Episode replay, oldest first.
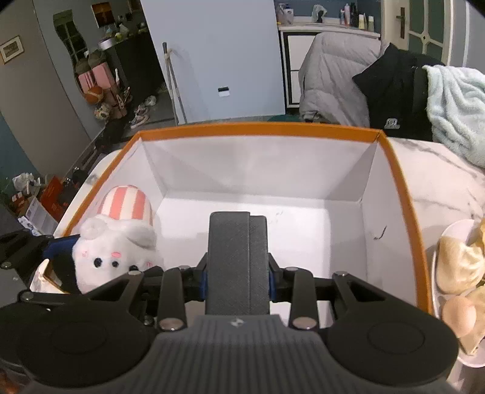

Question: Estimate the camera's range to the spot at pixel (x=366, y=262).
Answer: 222 mm.

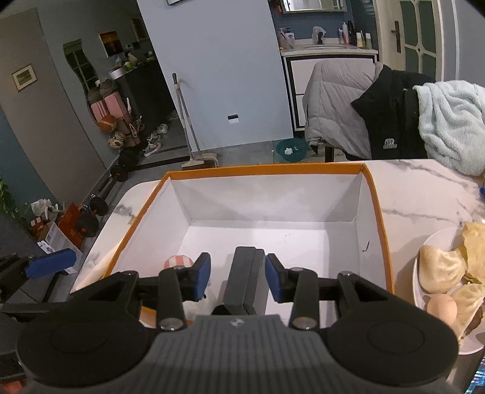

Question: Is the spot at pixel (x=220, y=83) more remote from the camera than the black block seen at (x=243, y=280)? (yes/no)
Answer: Yes.

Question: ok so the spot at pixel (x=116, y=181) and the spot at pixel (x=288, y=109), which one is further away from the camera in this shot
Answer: The spot at pixel (x=116, y=181).

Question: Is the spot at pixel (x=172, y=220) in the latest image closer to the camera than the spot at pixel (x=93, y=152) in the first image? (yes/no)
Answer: Yes.

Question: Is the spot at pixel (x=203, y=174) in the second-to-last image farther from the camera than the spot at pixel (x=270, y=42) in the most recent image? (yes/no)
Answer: No.

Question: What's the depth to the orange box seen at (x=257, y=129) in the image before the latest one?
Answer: 231 mm.

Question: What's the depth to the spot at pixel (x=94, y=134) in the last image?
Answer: 2135 mm.

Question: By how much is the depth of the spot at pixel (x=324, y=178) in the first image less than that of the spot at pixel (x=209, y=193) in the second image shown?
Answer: 95 mm.

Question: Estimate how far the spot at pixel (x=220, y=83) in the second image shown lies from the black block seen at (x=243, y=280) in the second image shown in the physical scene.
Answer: 1665 mm.

